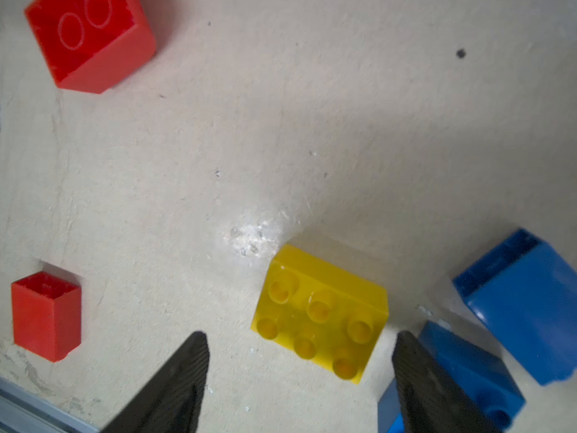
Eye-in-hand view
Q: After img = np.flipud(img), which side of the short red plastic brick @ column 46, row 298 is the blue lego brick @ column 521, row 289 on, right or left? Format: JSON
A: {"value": "right"}
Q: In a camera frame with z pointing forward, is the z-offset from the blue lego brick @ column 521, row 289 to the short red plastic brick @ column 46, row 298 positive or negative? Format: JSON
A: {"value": "positive"}
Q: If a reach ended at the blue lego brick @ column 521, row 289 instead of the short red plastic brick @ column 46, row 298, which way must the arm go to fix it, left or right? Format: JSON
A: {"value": "left"}
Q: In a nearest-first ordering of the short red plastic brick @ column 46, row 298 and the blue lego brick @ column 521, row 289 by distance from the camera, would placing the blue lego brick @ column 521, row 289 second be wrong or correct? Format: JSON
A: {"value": "wrong"}
